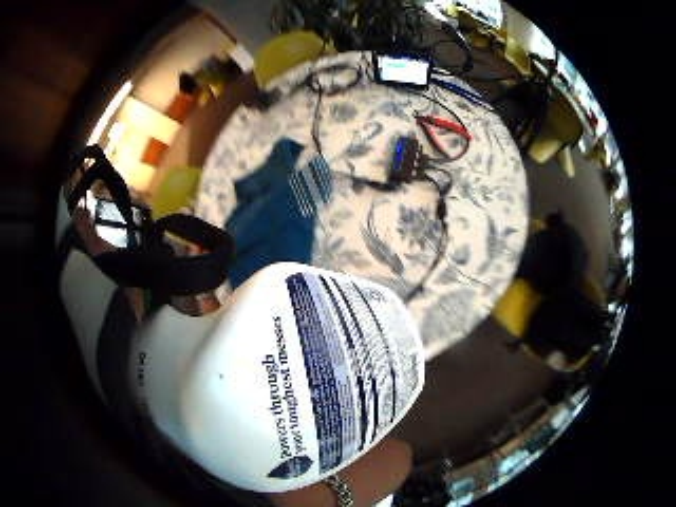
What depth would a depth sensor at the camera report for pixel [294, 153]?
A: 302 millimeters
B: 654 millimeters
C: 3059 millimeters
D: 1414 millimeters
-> A: 302 millimeters
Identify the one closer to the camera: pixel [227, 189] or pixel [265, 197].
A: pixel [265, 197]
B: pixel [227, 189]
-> A: pixel [265, 197]
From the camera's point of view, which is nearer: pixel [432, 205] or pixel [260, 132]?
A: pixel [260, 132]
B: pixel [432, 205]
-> B: pixel [432, 205]
